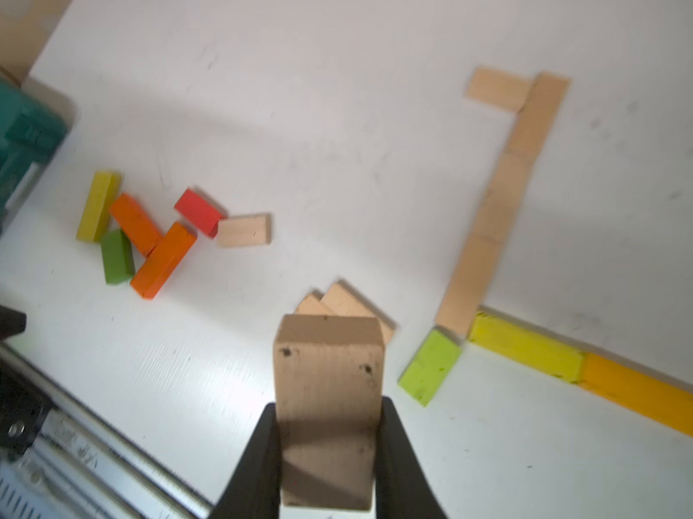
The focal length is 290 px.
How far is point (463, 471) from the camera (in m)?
0.269
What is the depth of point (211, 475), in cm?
30.0
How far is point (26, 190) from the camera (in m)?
0.420
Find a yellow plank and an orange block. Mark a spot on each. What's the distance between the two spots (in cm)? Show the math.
Yellow plank: pixel (526, 347), depth ≈ 26.3 cm
Orange block: pixel (612, 381), depth ≈ 24.5 cm
Difference across the image ≈ 6.4 cm
Depth difference = 26.3 - 24.5 = 1.8 cm
Distance = sqrt(difference across the image^2 + depth difference^2) = sqrt(6.4^2 + 1.8^2) = 6.6 cm
